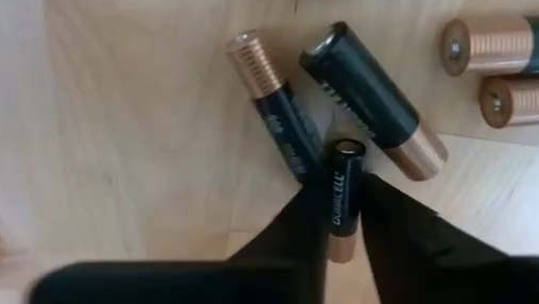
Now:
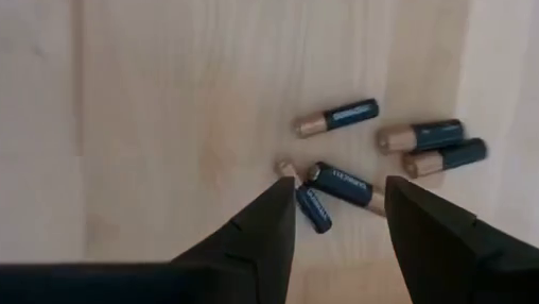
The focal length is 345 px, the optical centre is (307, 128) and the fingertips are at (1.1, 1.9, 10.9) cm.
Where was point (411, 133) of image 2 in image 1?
[523, 34]
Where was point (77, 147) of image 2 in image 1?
out of view
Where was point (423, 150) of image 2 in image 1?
[538, 75]
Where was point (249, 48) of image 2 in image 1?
out of view
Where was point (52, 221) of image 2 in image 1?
out of view
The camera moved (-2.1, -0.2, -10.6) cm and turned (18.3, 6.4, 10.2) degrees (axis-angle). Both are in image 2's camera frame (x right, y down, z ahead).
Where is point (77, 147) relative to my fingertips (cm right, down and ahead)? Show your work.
In image 1: out of view, so can't triangulate
Estimated depth: about 13.9 cm
Right of the camera = (x - centre x) * depth / focal length = (77 - 307) * 13.9 / 345 = -9.3 cm
Down from the camera = (y - centre y) * depth / focal length = (147 - 128) * 13.9 / 345 = 0.8 cm
From the fingertips = (right, down, depth) - fingertips = (-9.3, 0.8, 13.9) - (1.1, 1.9, 10.9) = (-10.4, -1.1, 3.0) cm
Between the fingers? no
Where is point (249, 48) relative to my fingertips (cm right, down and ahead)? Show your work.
In image 1: out of view, so can't triangulate
Estimated depth: about 15.3 cm
Right of the camera = (x - centre x) * depth / focal length = (249 - 307) * 15.3 / 345 = -2.6 cm
Down from the camera = (y - centre y) * depth / focal length = (48 - 128) * 15.3 / 345 = -3.5 cm
From the fingertips = (right, down, depth) - fingertips = (-2.6, -3.5, 15.3) - (1.1, 1.9, 10.9) = (-3.7, -5.4, 4.4) cm
Between the fingers? no
